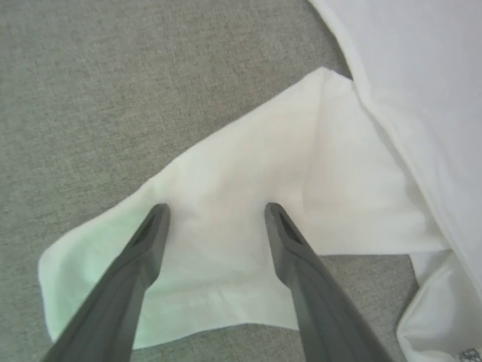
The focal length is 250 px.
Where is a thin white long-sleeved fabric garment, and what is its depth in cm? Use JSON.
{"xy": [305, 156], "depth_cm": 12.1}
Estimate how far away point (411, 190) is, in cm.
12.3
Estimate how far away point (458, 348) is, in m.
0.121
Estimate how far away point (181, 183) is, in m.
0.112
